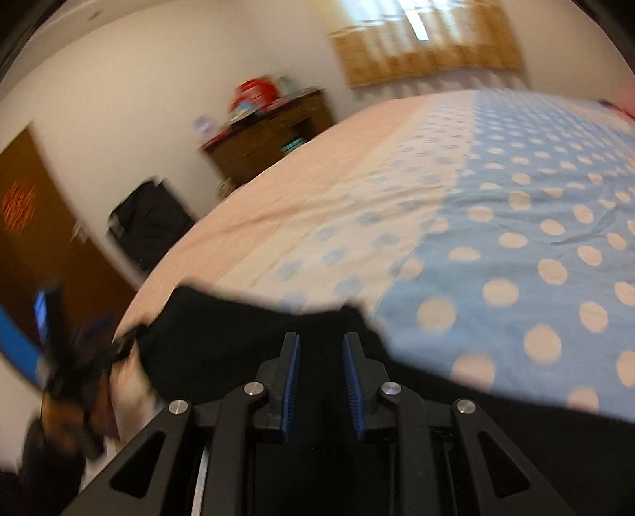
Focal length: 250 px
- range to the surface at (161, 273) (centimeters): 45
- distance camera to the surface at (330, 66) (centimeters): 185
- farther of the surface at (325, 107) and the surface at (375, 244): surface at (325, 107)
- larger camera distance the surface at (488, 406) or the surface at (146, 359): surface at (146, 359)
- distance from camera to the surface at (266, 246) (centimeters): 35
